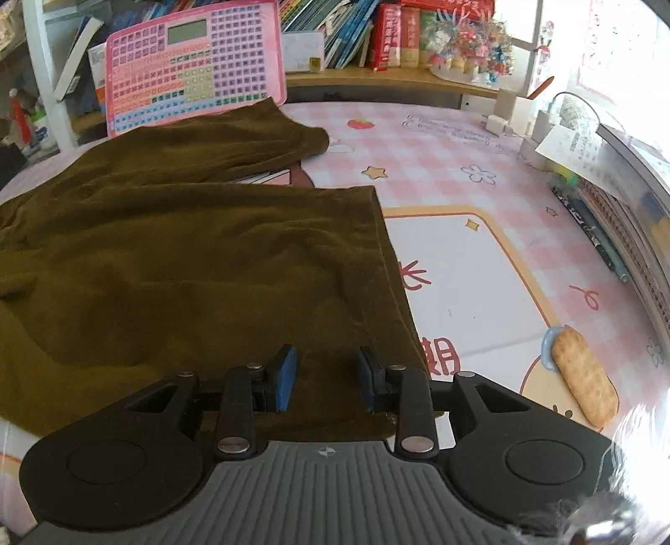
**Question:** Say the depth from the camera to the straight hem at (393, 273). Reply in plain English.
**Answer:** That's 0.20 m.

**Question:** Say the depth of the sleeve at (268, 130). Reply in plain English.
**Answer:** That's 0.34 m.

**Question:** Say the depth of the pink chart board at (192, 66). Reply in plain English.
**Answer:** That's 0.38 m.

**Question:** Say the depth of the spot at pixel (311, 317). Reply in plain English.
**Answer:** That's 0.16 m.

